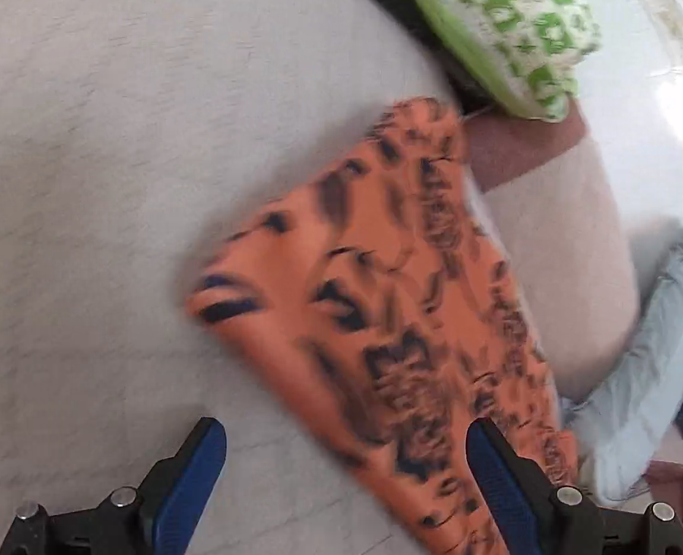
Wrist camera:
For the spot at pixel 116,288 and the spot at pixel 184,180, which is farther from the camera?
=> the spot at pixel 184,180
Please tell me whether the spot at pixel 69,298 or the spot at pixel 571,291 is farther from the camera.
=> the spot at pixel 571,291
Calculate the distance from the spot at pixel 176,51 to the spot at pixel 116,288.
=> approx. 10.8 cm
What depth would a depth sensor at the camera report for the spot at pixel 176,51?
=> approx. 12.5 cm
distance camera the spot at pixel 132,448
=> approx. 7.9 cm
